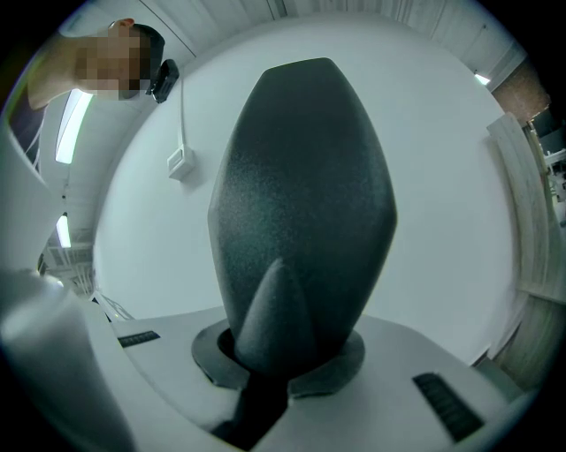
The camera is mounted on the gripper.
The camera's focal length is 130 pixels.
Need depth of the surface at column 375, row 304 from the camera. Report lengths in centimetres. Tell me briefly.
It's 23.8 cm away.

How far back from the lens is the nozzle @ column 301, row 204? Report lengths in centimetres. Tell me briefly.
It's about 6.1 cm away.

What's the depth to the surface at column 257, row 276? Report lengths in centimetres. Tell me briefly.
6.4 cm, roughly.

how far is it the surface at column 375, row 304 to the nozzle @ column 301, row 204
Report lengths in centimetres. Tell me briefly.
Approximately 32.1 cm.

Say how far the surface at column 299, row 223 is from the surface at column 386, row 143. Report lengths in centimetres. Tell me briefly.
I get 36.2 cm.

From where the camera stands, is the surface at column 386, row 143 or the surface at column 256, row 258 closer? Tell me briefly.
The surface at column 256, row 258, I think.

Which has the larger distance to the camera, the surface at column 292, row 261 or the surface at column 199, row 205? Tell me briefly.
The surface at column 199, row 205.

